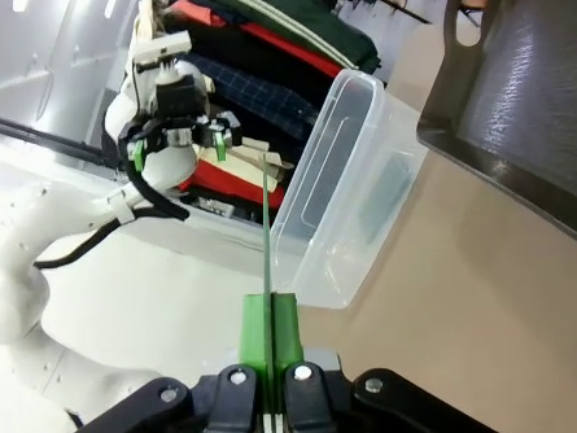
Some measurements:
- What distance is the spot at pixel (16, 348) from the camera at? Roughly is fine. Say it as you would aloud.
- Seventy centimetres.
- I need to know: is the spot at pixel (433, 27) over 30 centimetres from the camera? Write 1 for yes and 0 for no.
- 1
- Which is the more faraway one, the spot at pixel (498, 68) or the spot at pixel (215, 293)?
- The spot at pixel (215, 293).
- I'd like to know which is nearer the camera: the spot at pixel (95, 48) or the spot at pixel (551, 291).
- The spot at pixel (551, 291).
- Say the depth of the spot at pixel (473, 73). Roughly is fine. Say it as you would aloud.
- Forty-one centimetres.
